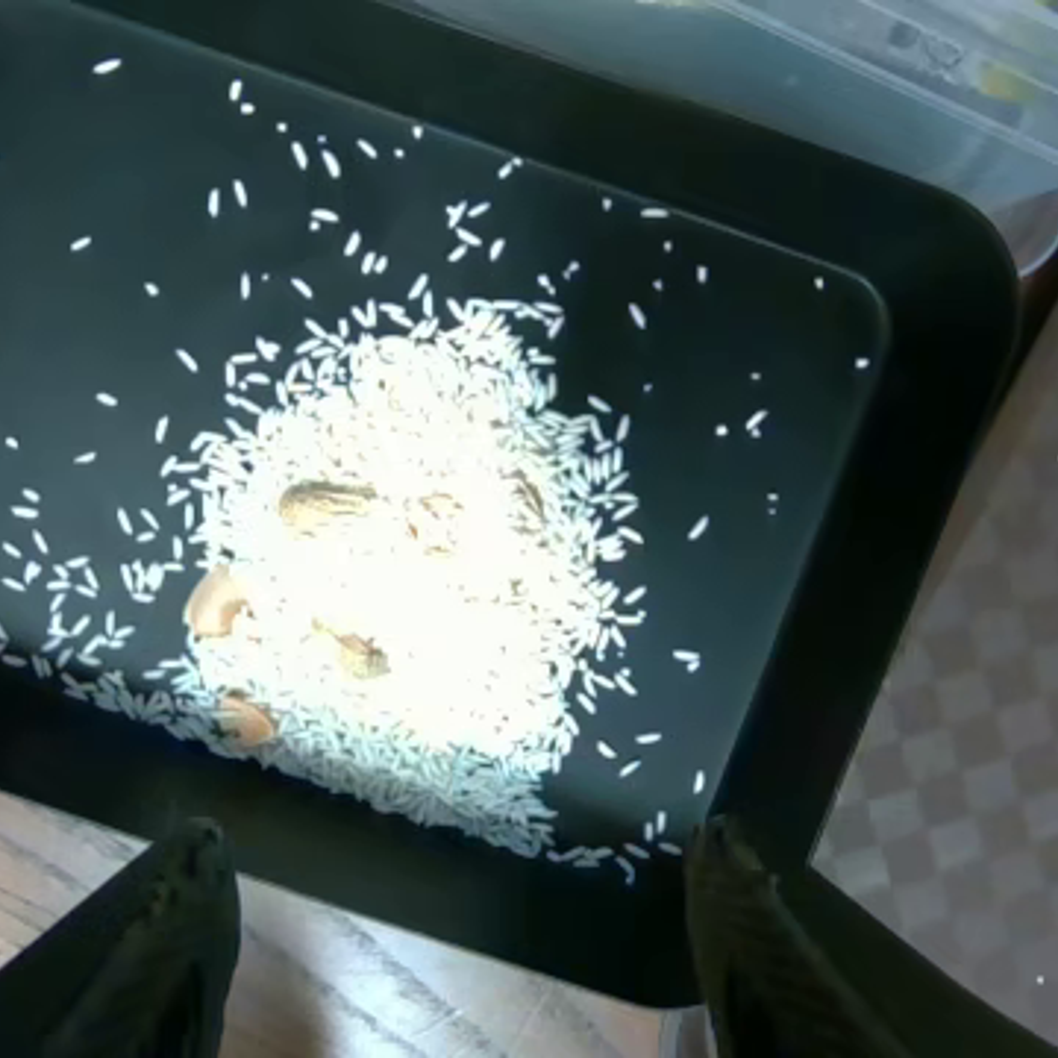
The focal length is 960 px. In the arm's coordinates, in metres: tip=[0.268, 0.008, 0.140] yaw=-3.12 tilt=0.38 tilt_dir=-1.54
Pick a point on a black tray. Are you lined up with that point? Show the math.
Black tray: pixel (868, 268)
Going straight down, the gripper lands at: (450, 622)
Error right in the image: about 0.098 m
Error up in the image: about 0.088 m
Image right, in the arm's axes = (cos(yaw), sin(yaw)) = (cos(-3.12), sin(-3.12)) = (-1.000, -0.022)
Image up, in the arm's axes = (-sin(yaw), cos(yaw)) = (0.022, -1.000)
Move = error right * image right + error up * image up = 0.098 * (-1.000, -0.022) + 0.088 * (0.022, -1.000) = (-0.096, -0.090) m
New position = tip + move = (0.268, 0.008) + (-0.096, -0.090) = (0.172, -0.082) m
Distance to move = sqrt((-0.096)^2 + (-0.090)^2) = 0.132 m
Lined up (within 0.02 m)? 0.132 >= 0.02, so no
